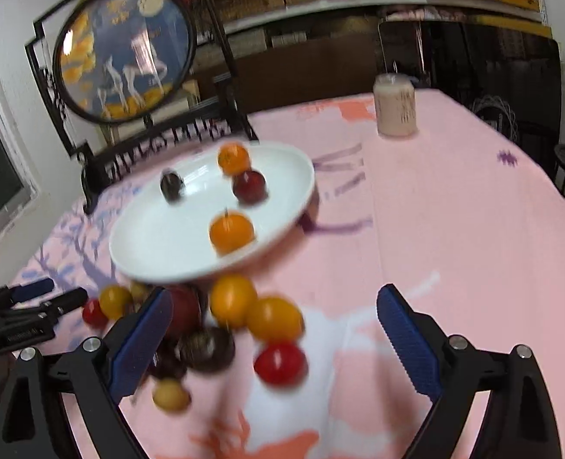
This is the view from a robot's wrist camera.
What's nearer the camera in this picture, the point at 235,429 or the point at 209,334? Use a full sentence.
Between the point at 235,429 and the point at 209,334, the one more in the foreground is the point at 235,429.
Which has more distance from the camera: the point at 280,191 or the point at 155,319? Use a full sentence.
In this photo, of the point at 155,319 and the point at 280,191, the more distant one is the point at 280,191.
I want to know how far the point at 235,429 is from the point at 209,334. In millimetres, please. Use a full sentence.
The point at 235,429 and the point at 209,334 sit about 70 mm from each other.
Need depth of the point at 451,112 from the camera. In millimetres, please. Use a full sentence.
The distance from the camera to the point at 451,112 is 393 mm.
